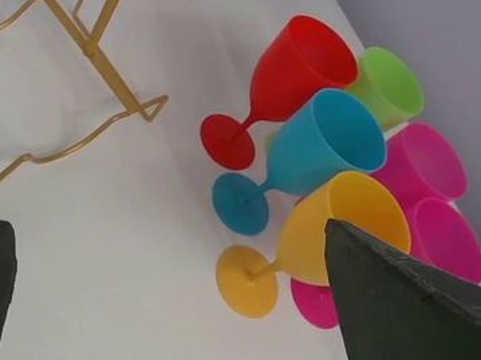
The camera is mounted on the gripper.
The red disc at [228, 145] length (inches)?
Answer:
2.9in
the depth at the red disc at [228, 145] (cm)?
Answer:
60.2cm
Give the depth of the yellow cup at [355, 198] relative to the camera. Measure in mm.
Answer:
432mm
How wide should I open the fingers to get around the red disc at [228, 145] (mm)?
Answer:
47mm
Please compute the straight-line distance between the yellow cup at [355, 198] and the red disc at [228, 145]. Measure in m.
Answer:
0.198m
